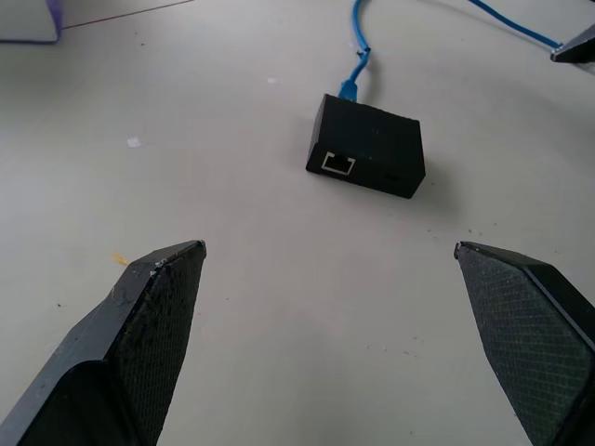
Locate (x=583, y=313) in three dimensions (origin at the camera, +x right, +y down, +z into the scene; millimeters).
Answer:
(50, 16, 63)

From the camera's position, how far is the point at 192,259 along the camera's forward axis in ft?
0.302

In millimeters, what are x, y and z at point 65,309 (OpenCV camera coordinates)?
(-87, 32, 135)

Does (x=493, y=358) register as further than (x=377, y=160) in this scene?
No

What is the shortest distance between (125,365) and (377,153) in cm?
16.7

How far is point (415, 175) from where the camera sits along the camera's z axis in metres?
0.199

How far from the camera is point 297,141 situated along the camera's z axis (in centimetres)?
21.7

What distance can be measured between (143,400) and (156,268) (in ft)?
0.080

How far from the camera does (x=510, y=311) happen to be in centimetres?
7.7

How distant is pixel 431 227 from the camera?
0.671ft

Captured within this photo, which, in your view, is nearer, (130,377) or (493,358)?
(130,377)

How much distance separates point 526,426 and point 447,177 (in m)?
0.178

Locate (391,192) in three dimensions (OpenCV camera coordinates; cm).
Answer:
(5.4, -1.8, 21.1)

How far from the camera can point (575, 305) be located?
0.212 ft

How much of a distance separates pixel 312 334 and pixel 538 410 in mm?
87

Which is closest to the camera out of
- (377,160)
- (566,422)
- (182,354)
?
(566,422)

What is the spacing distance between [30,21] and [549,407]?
27.9 centimetres

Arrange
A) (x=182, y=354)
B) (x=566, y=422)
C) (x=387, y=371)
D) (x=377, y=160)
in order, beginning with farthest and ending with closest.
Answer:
(x=377, y=160), (x=387, y=371), (x=182, y=354), (x=566, y=422)

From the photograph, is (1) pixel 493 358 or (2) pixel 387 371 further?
(2) pixel 387 371

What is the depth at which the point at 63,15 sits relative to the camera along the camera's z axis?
0.235 m

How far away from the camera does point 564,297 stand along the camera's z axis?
0.066 metres

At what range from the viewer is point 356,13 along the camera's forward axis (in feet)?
1.054

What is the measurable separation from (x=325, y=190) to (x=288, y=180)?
0.069 feet
